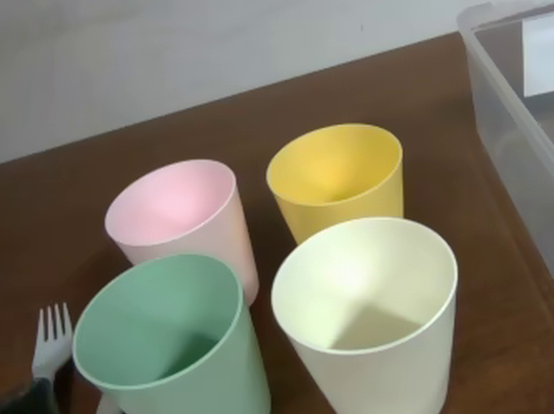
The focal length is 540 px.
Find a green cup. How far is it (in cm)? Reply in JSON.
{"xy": [167, 353], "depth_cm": 29.0}
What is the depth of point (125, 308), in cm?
26.2
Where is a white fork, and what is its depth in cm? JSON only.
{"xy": [52, 353], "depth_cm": 34.2}
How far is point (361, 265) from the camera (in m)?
0.263
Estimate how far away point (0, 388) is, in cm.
33.8
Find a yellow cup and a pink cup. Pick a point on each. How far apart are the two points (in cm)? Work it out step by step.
Yellow cup: at (333, 177), depth ≈ 33.8 cm
Pink cup: at (175, 215), depth ≈ 34.1 cm
Difference across the image ≈ 10.3 cm
Depth difference = 34.1 − 33.8 = 0.3 cm
Straight-line distance = √(difference across the image² + depth difference²) = √(10.3² + 0.3²) = 10.3 cm
